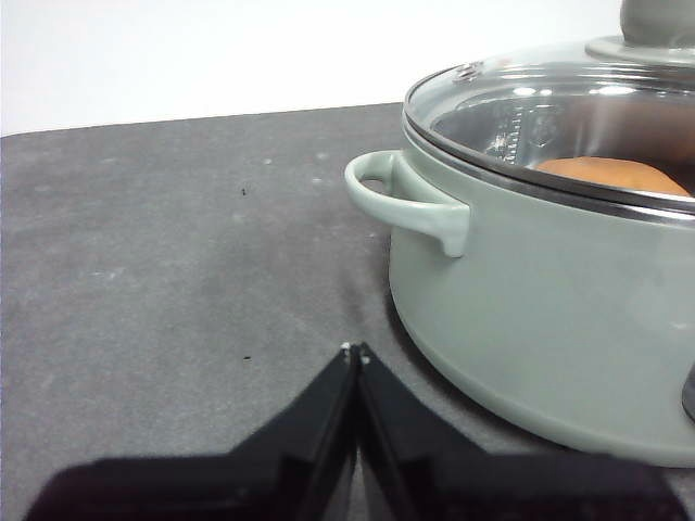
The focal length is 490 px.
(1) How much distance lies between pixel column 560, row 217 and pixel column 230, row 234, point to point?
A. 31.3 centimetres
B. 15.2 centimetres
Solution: A
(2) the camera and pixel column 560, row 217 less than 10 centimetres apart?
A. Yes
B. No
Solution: B
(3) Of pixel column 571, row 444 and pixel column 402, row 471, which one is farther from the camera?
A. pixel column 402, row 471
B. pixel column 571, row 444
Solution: B
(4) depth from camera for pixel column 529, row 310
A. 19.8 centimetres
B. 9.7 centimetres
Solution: A
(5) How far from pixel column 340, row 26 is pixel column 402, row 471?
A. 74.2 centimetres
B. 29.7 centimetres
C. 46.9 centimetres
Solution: A
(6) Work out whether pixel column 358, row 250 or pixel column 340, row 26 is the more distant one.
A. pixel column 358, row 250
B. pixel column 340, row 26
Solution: B
